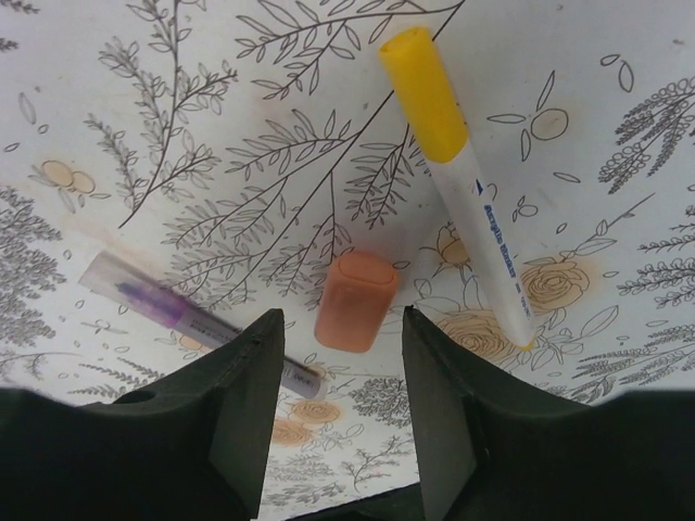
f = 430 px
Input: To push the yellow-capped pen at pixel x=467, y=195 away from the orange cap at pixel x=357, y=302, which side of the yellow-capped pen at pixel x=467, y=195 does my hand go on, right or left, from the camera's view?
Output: Left
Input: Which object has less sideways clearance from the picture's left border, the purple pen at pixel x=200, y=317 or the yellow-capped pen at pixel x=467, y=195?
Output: The purple pen
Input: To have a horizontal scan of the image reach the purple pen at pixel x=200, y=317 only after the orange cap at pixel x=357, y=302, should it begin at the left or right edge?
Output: Right
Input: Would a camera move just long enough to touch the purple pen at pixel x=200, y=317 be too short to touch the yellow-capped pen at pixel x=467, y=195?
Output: No
